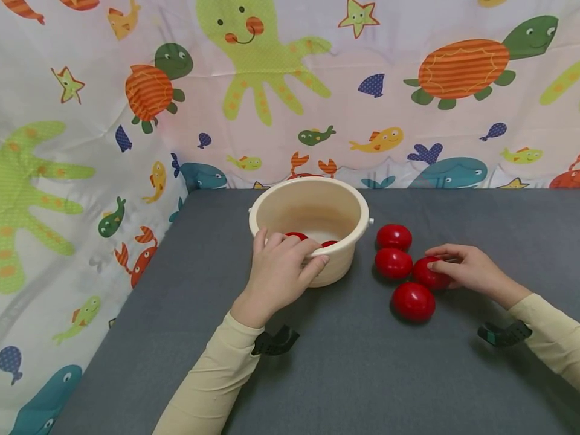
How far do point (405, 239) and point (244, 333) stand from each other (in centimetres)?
35.9

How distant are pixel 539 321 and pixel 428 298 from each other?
14.3cm

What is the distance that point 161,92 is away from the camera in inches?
24.94

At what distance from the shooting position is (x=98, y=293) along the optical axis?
0.518m

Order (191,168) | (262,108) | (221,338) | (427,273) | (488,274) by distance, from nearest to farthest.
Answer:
(221,338) < (488,274) < (427,273) < (262,108) < (191,168)

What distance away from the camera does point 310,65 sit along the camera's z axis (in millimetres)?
531

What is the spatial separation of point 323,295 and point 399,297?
134 millimetres

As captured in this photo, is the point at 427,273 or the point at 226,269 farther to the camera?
the point at 226,269

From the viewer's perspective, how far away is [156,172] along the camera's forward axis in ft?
2.127

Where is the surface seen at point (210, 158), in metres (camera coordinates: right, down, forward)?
(-0.195, -0.164, 0.747)

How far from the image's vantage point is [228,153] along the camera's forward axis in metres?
0.721

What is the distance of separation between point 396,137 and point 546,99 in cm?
27.5

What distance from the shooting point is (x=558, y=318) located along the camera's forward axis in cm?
33.4

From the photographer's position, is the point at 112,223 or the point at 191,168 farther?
the point at 191,168

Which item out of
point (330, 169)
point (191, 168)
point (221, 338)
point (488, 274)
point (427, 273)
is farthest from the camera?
point (191, 168)

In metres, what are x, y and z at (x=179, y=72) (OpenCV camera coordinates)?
(-0.214, -0.314, 0.591)

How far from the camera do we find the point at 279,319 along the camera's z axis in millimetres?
509

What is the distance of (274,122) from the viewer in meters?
0.638

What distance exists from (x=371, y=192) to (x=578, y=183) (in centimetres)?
46.9

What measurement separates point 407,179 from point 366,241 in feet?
0.723

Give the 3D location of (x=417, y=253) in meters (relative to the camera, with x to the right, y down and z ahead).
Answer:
(0.247, 0.078, 0.551)

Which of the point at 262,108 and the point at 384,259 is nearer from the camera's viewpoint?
the point at 384,259

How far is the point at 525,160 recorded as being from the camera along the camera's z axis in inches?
23.77
